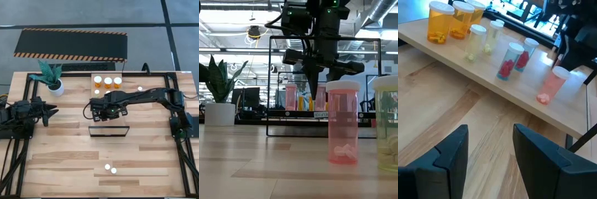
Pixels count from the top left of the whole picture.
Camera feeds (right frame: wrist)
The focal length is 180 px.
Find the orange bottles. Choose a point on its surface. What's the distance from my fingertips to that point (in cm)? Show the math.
Where the fingertips would meet: at (491, 132), depth: about 11.0 cm
Orange bottles: at (448, 23), depth: about 32.5 cm
Forward = object depth - fingertip depth = 32.5 - 11.0 = 21.5 cm
Right of the fingertips: about -5.8 cm
Down from the fingertips: about -16.1 cm
Straight-line distance = sqrt(forward^2 + right^2 + down^2) = sqrt(21.5^2 + (-5.8)^2 + (-16.1)^2) = 27.5 cm
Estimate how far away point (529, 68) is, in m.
0.379
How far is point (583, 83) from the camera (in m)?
0.407
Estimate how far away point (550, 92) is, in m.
0.289
